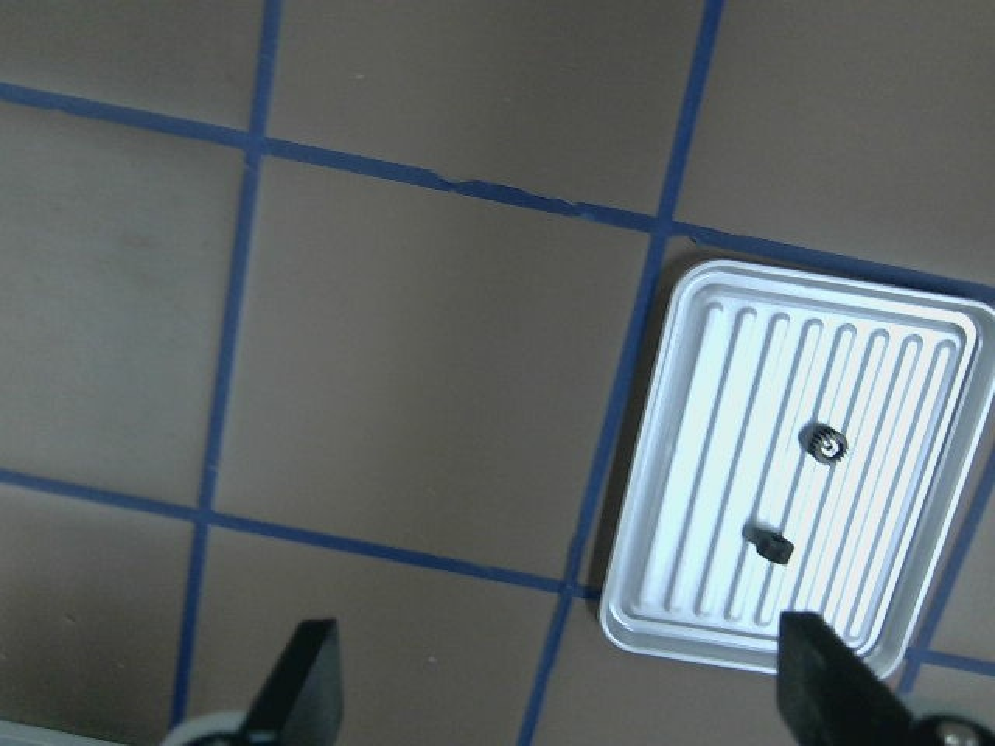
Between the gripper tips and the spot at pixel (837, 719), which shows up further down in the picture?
The spot at pixel (837, 719)
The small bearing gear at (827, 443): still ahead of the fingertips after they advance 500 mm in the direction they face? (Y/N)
N
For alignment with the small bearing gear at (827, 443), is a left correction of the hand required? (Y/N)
N
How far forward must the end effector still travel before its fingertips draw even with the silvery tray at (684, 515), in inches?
11.6 in
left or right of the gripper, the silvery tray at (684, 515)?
Right
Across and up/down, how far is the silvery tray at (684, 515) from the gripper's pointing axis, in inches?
4.1 in right / 2.6 in down
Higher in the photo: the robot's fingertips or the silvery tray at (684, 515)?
The silvery tray at (684, 515)
